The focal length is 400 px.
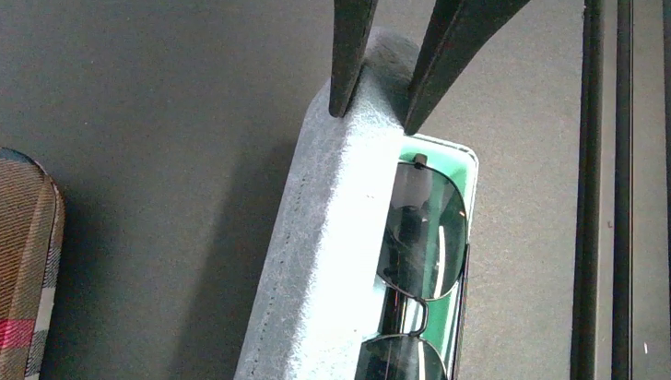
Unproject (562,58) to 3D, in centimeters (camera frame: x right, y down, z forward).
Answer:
(12.9, -7.4, 23.2)

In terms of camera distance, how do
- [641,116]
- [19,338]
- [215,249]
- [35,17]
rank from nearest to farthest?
[19,338], [215,249], [35,17], [641,116]

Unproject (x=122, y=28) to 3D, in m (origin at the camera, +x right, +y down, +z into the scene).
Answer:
(-0.109, -0.082, 0.203)

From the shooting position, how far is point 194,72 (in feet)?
0.659

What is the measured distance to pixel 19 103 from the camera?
0.185 meters

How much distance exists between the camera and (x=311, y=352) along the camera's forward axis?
9.1 cm

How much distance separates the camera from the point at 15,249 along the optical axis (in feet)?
0.455

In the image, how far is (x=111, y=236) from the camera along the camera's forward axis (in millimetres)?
173

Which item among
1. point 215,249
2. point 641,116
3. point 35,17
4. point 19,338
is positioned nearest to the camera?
point 19,338

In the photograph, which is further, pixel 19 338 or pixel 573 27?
pixel 573 27

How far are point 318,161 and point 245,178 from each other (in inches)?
3.06

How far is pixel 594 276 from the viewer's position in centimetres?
19.7

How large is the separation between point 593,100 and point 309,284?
21.3cm

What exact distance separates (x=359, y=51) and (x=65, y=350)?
164 millimetres

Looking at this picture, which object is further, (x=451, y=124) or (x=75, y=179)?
(x=451, y=124)

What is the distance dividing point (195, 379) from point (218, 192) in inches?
3.17

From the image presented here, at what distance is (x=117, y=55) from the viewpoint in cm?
19.9

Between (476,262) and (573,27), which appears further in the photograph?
(573,27)

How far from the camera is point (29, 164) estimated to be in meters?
0.153

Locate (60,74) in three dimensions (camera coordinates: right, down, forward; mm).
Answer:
(-134, -56, 192)

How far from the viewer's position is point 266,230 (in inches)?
7.16

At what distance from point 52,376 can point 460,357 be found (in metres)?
0.169

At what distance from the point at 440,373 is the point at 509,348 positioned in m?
0.074
